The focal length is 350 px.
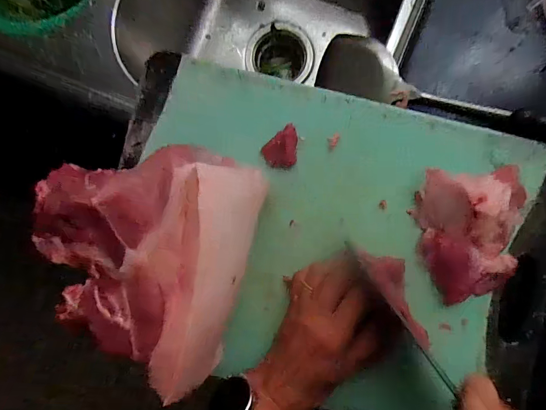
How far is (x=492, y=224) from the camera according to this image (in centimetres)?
28.6

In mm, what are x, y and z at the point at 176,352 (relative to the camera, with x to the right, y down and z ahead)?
(-66, 103, 251)

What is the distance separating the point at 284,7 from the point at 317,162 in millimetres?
355

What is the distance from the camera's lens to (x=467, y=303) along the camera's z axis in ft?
1.052

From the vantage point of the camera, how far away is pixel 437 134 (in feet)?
1.062

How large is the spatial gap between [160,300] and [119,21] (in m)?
0.337

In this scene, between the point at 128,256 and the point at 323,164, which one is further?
the point at 323,164

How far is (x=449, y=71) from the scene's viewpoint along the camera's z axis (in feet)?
1.142

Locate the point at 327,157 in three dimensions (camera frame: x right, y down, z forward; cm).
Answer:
(5.5, -4.7, 34.1)

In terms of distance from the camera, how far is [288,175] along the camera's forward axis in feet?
1.138

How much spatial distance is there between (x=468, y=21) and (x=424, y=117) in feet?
0.381

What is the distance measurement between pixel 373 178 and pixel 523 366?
0.230 meters

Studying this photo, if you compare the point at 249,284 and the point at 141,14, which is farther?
the point at 141,14

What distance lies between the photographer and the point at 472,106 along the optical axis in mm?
319

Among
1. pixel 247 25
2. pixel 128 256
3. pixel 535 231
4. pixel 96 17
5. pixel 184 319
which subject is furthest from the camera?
pixel 247 25

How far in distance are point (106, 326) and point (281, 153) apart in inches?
8.04

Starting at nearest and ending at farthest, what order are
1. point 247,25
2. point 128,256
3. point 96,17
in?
point 128,256
point 96,17
point 247,25

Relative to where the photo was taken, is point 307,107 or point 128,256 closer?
point 128,256

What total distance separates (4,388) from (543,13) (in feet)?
2.864

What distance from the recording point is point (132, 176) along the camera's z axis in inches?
11.50

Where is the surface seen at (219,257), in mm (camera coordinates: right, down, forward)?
(-40, 41, 276)

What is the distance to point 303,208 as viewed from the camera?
13.65 inches

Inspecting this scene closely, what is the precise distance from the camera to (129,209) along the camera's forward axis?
0.902 feet
